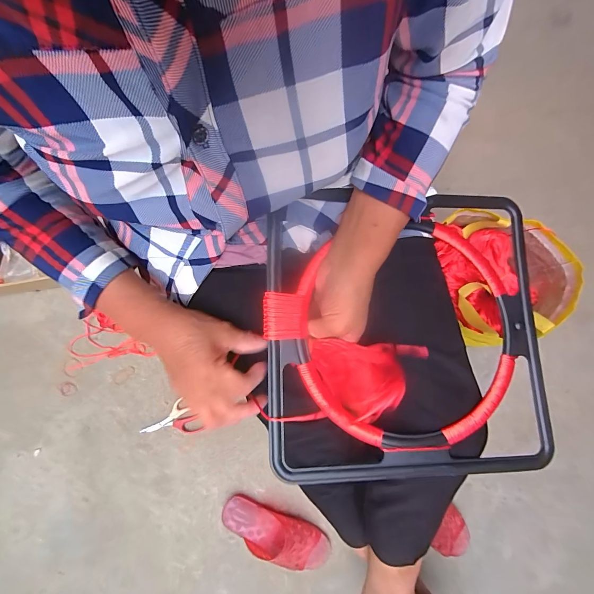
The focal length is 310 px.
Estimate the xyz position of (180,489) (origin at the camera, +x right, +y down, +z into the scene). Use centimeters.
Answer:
(-25.2, 41.4, 67.3)

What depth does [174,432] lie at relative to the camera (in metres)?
0.703

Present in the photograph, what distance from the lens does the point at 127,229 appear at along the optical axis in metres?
0.354

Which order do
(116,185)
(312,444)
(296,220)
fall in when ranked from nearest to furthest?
(116,185)
(296,220)
(312,444)

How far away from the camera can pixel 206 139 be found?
22.8cm

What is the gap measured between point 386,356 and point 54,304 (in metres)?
0.782

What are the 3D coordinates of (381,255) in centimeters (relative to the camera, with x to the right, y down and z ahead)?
(8.6, -4.2, 31.9)

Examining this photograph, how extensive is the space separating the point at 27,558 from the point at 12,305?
540 millimetres

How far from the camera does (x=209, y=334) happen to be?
326mm

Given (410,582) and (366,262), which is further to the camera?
(410,582)

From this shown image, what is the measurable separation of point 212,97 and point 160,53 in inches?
1.63

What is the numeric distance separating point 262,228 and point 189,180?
3.61 inches

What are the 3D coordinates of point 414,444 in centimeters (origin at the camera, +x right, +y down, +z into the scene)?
(13.0, 16.3, 34.5)

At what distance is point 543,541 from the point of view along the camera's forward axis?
676 millimetres

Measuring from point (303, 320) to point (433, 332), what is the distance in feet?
0.521

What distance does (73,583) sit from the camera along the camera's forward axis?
65.8 cm

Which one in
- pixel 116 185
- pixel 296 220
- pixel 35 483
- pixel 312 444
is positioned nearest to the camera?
pixel 116 185

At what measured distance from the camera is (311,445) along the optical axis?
46.5 cm

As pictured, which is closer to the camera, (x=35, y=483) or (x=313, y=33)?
(x=313, y=33)

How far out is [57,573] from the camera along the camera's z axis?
2.170 feet

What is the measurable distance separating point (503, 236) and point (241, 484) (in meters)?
0.728

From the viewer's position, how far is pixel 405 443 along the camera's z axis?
13.62 inches

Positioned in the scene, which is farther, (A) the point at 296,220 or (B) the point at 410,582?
(B) the point at 410,582
